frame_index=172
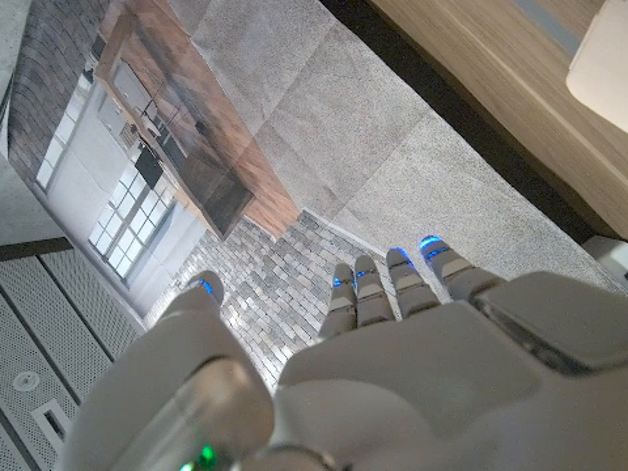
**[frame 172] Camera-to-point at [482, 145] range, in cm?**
Depth: 50.3 centimetres.

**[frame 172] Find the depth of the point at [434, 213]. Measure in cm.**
Estimated at 49.4 centimetres.

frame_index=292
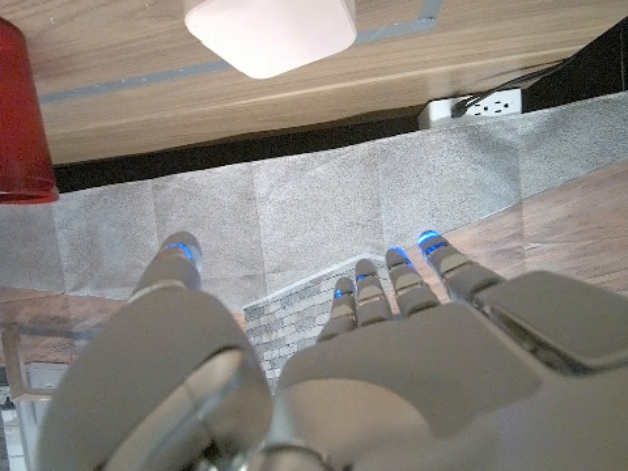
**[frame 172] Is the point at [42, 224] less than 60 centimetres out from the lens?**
no

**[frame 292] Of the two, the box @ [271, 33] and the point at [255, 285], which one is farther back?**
I think the point at [255, 285].

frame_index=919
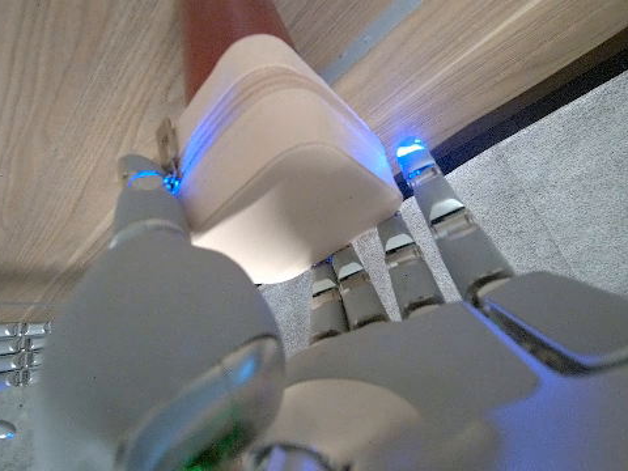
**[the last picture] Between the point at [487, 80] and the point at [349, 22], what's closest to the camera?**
I'd say the point at [349, 22].

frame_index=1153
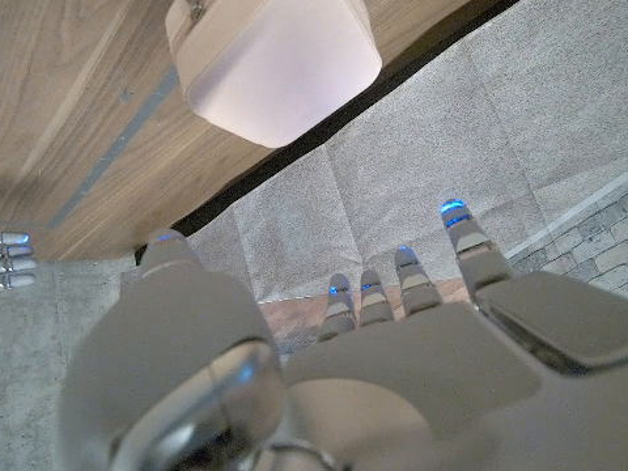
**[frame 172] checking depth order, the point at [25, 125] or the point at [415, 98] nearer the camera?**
The point at [415, 98] is the nearer one.

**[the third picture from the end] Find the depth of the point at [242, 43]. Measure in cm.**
Approximately 20.8 centimetres.

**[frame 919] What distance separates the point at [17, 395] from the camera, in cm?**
60.8 centimetres or so.

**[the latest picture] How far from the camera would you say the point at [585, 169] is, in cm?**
The camera is 32.4 centimetres from the point at [585, 169].

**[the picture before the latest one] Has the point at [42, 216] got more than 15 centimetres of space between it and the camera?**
yes

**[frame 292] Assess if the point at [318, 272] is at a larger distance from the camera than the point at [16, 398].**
no

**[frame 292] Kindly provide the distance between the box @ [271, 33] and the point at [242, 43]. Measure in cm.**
Approximately 2.3 centimetres.

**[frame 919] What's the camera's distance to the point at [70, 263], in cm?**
Around 44.5 centimetres.

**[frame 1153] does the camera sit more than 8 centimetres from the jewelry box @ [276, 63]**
yes

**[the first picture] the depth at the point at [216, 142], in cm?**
The point at [216, 142] sits about 59.8 centimetres away.

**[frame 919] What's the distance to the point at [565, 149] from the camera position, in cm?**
Roughly 34.3 centimetres from the viewpoint.

